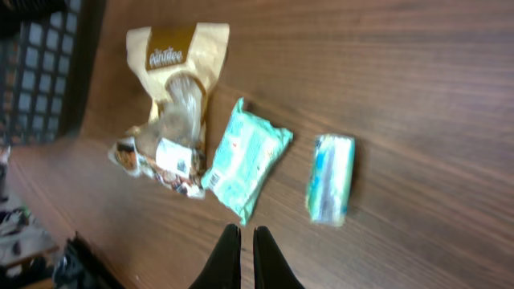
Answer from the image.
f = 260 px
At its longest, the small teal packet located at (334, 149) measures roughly 8.0 cm.
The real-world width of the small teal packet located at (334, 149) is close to 3.4 cm.
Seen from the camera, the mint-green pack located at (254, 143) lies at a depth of 27.2 cm.
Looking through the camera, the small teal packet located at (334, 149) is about 22.9 cm away.
